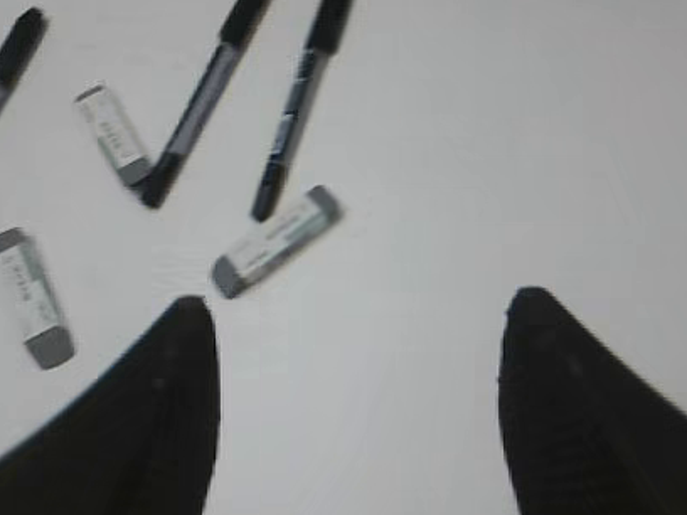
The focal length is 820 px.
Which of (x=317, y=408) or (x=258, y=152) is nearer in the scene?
(x=317, y=408)

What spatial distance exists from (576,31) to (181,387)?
0.322m

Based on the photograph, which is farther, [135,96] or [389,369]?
[135,96]

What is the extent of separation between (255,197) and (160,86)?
0.255 ft

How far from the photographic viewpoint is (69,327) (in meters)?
0.351

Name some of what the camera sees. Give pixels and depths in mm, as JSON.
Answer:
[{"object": "eraser", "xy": [275, 241], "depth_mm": 345}]

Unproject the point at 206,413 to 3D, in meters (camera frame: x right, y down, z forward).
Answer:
(-0.018, 0.021, 0.115)

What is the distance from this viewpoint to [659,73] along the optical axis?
1.174 feet

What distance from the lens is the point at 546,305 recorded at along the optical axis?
114mm

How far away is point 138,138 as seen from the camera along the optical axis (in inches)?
14.90

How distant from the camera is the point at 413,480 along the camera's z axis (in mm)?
311

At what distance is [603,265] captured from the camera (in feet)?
1.080

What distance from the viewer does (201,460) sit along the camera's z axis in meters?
0.114

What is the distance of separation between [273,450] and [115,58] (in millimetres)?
203

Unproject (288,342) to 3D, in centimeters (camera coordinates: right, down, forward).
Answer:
(-2.2, 3.4, 33.6)

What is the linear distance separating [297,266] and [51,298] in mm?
104

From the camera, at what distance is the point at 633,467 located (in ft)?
0.254

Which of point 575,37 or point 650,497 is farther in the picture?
point 575,37
